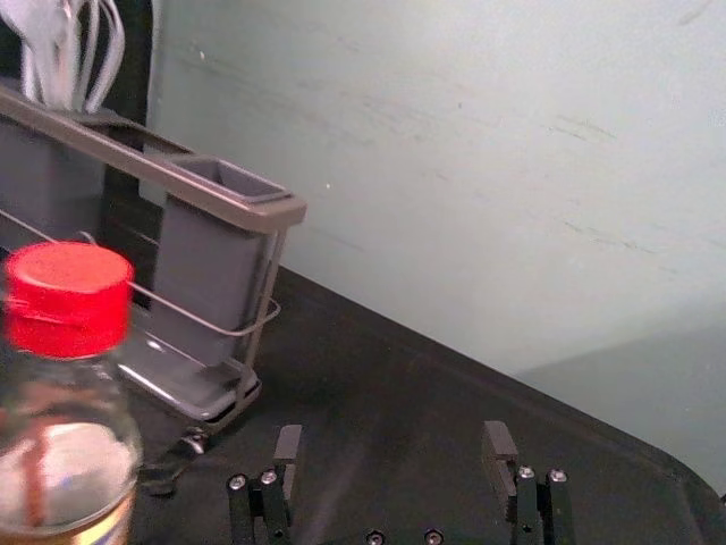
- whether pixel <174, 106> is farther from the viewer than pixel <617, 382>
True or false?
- True
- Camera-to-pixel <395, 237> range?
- 80.7 cm
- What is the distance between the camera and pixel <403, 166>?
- 76.5 cm
